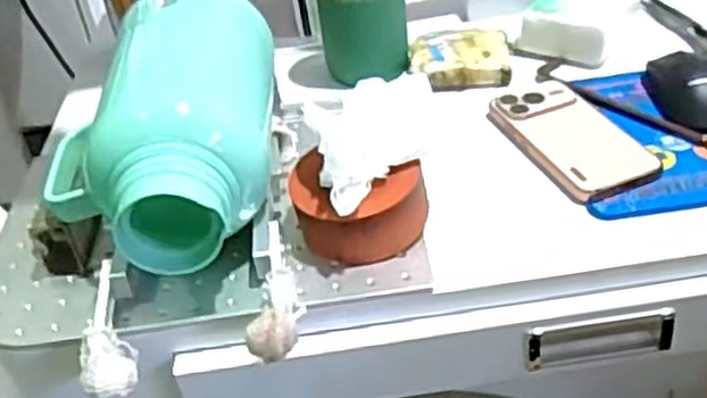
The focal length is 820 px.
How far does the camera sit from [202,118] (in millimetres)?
568

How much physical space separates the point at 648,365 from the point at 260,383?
306 mm

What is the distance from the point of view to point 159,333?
57.7cm

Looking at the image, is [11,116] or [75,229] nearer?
[75,229]

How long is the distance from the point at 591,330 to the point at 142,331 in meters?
0.322

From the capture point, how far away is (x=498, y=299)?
580mm

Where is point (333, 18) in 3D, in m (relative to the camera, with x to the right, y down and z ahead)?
(-0.019, -0.171, 0.771)

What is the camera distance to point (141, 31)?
0.627 metres

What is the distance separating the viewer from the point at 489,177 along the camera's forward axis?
25.60 inches

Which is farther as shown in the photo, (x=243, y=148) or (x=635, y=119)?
(x=635, y=119)

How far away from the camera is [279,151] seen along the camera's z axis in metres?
0.686

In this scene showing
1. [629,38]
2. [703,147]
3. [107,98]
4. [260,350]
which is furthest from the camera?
[629,38]

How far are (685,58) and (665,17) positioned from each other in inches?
5.23

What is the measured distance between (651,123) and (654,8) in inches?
8.32

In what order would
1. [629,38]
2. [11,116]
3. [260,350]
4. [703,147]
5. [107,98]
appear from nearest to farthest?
[260,350], [107,98], [703,147], [629,38], [11,116]

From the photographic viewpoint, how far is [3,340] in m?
0.571

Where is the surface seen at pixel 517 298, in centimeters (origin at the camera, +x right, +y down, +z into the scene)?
(11.7, 7.1, 58.2)

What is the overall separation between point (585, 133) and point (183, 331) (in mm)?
352

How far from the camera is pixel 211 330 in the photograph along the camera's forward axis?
1.902 ft

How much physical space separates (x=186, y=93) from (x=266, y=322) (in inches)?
6.76

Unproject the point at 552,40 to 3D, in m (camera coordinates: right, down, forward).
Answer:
(0.190, -0.151, 0.768)

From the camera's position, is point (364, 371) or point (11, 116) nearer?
point (364, 371)

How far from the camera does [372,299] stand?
57.2 centimetres
